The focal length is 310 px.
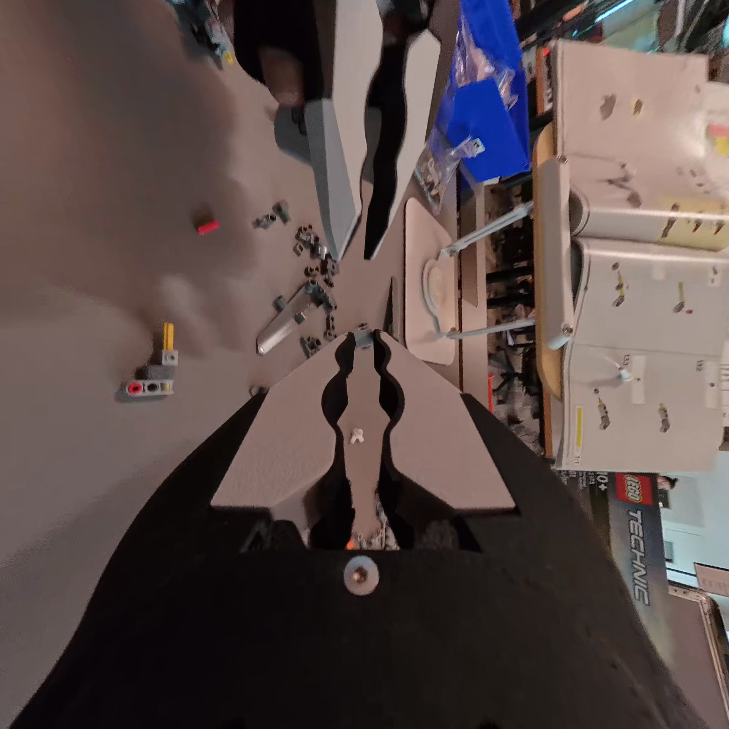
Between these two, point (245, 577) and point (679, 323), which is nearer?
point (245, 577)

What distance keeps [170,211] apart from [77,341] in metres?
0.092

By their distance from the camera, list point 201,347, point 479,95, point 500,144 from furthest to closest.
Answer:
point 500,144, point 479,95, point 201,347

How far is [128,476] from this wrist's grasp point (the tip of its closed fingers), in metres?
0.147

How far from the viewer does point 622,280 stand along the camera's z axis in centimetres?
31.9

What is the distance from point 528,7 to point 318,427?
3.004 meters

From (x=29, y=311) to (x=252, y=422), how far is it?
0.137m

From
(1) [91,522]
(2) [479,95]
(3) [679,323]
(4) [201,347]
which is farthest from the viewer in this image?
(2) [479,95]

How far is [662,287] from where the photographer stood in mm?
327

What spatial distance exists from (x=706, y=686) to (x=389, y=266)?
91.4 cm

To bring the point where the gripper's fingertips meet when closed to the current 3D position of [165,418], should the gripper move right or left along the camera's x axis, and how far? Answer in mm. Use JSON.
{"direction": "left", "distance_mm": 117}

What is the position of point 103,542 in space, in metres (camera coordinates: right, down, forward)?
(-0.131, 0.089, 0.153)

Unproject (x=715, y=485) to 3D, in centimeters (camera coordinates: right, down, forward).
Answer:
(543.6, 187.6, 473.1)

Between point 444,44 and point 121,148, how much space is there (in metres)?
0.177

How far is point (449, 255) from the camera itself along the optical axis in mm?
493

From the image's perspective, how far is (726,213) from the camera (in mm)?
338

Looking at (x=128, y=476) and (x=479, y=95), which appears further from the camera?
(x=479, y=95)

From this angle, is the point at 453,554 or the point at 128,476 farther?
the point at 128,476

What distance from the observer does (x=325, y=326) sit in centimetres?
28.7

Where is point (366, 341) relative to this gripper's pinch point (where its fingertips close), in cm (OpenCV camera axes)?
(0.2, -0.8, 15.8)

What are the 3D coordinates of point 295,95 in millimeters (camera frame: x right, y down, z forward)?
(-29, -113, 128)

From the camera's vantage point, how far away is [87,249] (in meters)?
0.154

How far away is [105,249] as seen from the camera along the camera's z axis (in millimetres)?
160

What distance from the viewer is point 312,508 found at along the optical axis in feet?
0.227

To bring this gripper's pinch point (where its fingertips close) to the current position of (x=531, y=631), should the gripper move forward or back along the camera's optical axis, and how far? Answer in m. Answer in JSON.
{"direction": "back", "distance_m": 0.109}

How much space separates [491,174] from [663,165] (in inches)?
13.75

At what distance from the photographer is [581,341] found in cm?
32.4
